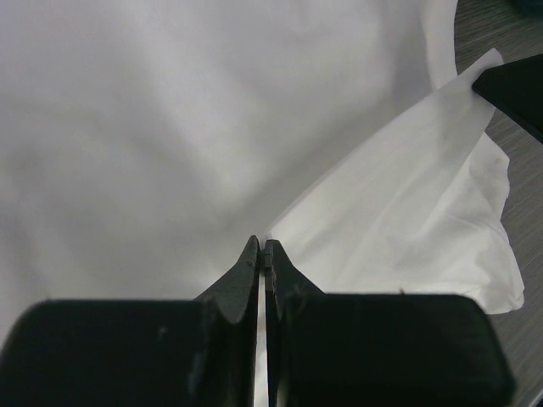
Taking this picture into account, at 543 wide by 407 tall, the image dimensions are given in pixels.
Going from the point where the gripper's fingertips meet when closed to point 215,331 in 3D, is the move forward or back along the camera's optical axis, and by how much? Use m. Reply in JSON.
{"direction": "back", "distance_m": 0.112}

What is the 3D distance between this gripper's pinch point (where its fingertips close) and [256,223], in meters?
0.04

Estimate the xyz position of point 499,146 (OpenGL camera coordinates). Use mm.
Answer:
(194, 51, -282)

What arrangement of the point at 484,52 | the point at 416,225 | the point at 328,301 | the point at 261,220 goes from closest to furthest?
the point at 328,301 < the point at 261,220 < the point at 416,225 < the point at 484,52

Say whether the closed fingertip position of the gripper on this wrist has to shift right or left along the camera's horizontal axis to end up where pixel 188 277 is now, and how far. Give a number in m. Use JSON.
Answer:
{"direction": "left", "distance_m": 0.039}

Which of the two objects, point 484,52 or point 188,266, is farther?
point 484,52

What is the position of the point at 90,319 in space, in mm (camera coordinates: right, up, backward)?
(-18, -11, -33)

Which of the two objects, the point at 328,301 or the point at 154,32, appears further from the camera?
the point at 154,32

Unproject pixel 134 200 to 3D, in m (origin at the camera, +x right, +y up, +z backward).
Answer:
(-0.064, 0.002, -0.153)

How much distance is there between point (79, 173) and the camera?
0.14 metres

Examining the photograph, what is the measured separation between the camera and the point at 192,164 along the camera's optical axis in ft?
0.54

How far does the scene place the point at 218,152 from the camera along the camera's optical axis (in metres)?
0.17

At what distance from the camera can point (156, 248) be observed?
0.16 meters

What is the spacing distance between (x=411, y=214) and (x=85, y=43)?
0.20 m

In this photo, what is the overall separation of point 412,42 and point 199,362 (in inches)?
9.79

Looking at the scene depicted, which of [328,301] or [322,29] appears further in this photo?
[322,29]

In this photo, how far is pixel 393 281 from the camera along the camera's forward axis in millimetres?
222

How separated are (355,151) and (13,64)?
0.17 meters

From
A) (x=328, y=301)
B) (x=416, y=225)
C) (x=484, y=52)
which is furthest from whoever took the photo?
(x=484, y=52)

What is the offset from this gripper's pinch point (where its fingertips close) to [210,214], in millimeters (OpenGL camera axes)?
(-28, 14, -21)

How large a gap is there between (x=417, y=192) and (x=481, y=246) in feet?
0.28

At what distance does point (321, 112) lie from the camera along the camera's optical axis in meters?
0.19

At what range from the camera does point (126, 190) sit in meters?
0.15

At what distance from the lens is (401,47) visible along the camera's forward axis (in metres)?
0.22

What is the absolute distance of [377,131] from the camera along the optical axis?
0.653ft

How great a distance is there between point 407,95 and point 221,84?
132mm

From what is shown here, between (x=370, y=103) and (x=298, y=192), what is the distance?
76mm
